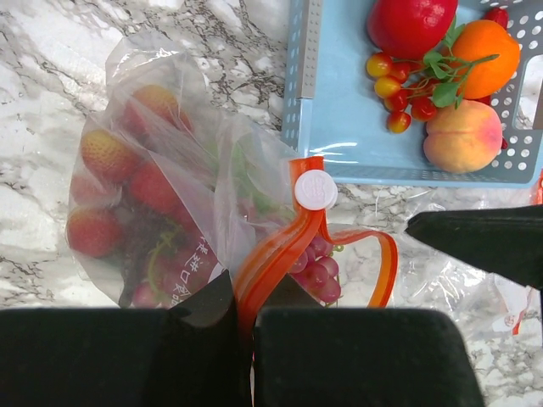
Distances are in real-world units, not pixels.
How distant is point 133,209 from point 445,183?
0.938 ft

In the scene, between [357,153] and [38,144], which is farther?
[357,153]

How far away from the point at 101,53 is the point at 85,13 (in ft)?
0.10

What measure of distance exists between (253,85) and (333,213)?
0.17 m

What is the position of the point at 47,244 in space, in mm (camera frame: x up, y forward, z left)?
(-33, 293, 202)

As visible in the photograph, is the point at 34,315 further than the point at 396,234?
No

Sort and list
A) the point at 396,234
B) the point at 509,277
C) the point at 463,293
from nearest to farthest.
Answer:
the point at 509,277, the point at 396,234, the point at 463,293

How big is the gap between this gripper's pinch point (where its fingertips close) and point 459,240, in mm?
92

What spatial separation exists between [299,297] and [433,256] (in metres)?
0.43

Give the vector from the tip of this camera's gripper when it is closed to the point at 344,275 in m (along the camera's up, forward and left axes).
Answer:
(-0.065, 0.260, -0.093)

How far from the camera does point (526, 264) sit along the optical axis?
14.7 centimetres

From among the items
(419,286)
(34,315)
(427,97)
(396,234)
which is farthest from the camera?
(419,286)

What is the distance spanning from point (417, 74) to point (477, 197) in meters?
0.21

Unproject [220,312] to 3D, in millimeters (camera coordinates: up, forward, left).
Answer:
(-23, 73, 12)

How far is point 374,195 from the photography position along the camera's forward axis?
15.74 inches

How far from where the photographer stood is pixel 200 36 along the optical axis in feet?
0.98

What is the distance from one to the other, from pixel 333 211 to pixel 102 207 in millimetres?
243

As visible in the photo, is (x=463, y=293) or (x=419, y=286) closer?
(x=419, y=286)

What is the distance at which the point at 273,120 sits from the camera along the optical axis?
33.9 cm

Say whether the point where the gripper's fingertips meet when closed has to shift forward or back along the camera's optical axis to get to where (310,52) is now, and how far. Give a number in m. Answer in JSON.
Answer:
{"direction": "forward", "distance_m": 0.104}

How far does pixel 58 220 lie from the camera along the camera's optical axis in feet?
0.96

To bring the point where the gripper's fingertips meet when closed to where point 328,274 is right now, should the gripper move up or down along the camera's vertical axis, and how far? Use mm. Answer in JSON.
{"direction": "down", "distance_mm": 25}

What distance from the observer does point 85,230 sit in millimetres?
228

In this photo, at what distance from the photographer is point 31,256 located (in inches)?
11.45

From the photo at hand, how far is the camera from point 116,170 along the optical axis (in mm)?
230

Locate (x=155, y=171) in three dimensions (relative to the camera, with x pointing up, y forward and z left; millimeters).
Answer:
(24, 222, 79)

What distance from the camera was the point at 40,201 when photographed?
0.28m
